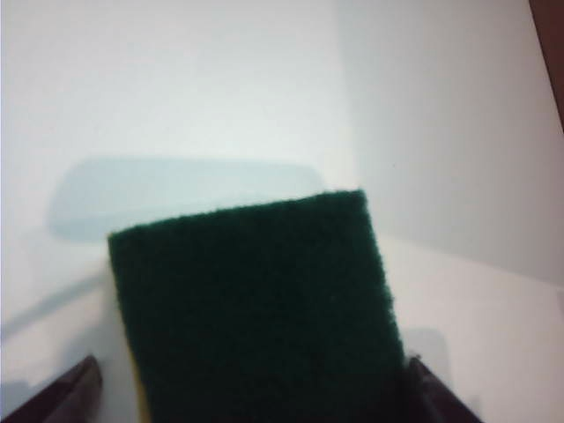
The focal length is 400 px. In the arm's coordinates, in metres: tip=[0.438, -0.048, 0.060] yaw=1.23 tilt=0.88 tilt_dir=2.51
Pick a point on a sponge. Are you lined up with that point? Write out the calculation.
Sponge: at (256, 308)
Spot straight below the gripper: (250, 372)
Error right in the image ~ 0.000 m
Error up in the image ~ 0.015 m
Image right, in the arm's axes = (cos(yaw), sin(yaw)) = (cos(1.23), sin(1.23)) = (0.334, 0.942)
Image up, in the arm's axes = (-sin(yaw), cos(yaw)) = (-0.942, 0.334)
Move = error right * image right + error up * image up = 0.000 * (0.334, 0.942) + 0.015 * (-0.942, 0.334) = (-0.014, 0.005) m
New position = tip + move = (0.438, -0.048) + (-0.014, 0.005) = (0.424, -0.043) m
Length of the move = sqrt((-0.014)**2 + 0.005**2) = 0.015 m
Lined up (within 0.02 m)? 0.015 < 0.02, so yes
